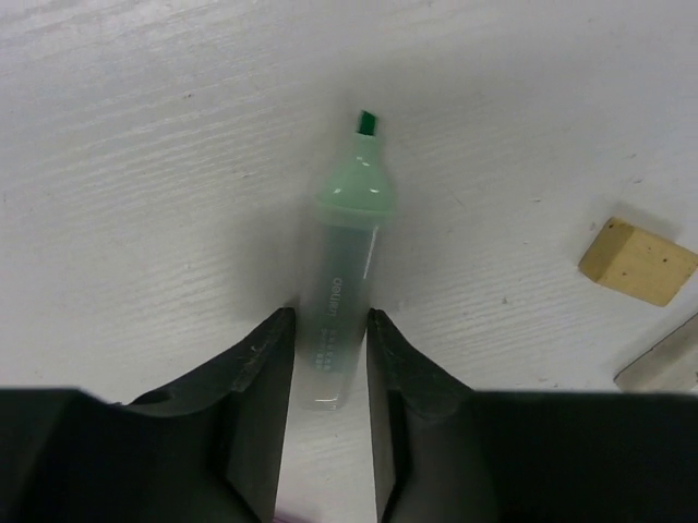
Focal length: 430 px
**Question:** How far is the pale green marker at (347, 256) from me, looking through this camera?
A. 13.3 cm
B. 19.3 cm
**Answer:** A

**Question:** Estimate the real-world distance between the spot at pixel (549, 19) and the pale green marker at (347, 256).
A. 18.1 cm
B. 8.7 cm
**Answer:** B

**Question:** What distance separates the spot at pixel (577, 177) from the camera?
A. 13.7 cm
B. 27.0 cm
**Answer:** A

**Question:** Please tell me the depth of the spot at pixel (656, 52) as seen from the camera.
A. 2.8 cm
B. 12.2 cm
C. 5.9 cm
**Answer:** B

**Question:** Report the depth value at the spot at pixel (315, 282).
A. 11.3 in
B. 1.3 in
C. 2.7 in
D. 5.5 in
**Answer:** D

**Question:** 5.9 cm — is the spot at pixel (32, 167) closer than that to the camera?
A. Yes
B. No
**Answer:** B

